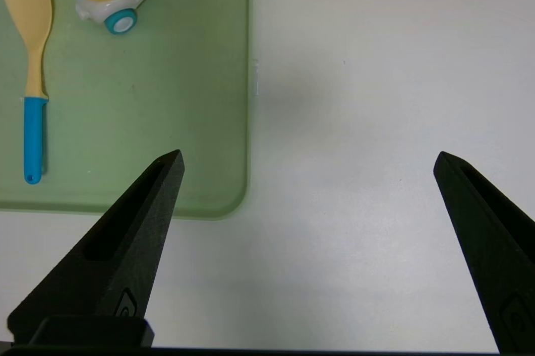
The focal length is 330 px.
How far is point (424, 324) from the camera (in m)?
0.30
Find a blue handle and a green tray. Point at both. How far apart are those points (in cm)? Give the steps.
Blue handle: pixel (33, 103), depth ≈ 28.5 cm
Green tray: pixel (147, 88), depth ≈ 29.1 cm
Gap in the image plane ≈ 10.0 cm
Depth gap = 29.1 - 28.5 = 0.6 cm
Total distance = sqrt(gap in the image plane^2 + depth gap^2) = sqrt(10.0^2 + 0.6^2) = 10.0 cm
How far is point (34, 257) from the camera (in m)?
0.32
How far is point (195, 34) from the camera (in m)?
0.28
